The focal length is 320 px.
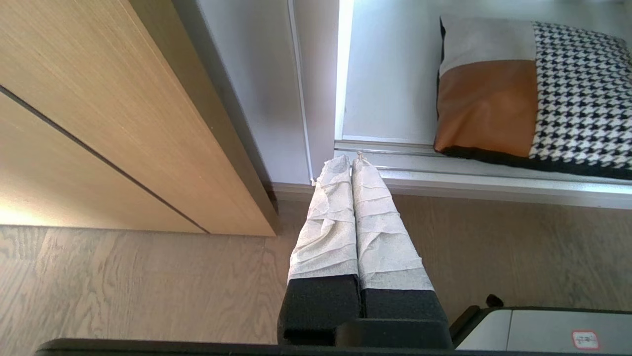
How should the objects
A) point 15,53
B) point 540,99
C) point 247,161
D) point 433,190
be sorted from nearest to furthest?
point 15,53 → point 247,161 → point 540,99 → point 433,190

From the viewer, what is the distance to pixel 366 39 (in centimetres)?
87.1

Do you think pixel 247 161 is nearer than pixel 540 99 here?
Yes

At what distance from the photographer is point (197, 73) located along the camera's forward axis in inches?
10.99

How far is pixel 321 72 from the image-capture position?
0.401 metres

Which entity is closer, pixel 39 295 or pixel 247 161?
pixel 247 161

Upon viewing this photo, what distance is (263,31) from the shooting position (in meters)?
0.330

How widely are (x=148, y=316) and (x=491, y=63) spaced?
87.8 cm

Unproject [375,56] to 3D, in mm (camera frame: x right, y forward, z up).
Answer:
(158, 847, 329)

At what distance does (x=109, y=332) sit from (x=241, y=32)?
2.165 ft

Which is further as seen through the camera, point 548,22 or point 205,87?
point 548,22

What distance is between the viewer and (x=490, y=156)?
0.676 meters

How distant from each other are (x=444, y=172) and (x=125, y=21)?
66.4cm

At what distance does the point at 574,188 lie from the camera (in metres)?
0.701

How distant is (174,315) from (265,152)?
1.295 ft

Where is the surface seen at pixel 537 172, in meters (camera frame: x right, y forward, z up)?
(0.497, 0.716, 0.022)

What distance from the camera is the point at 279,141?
21.38 inches

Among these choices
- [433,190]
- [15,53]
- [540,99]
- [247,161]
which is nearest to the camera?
[15,53]

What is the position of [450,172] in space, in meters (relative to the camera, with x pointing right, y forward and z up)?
(0.300, 0.720, 0.022)

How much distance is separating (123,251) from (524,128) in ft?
2.907

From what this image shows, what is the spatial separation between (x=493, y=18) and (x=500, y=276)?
0.570 m

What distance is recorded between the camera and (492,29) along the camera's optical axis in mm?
703

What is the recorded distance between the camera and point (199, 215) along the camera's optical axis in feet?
1.906
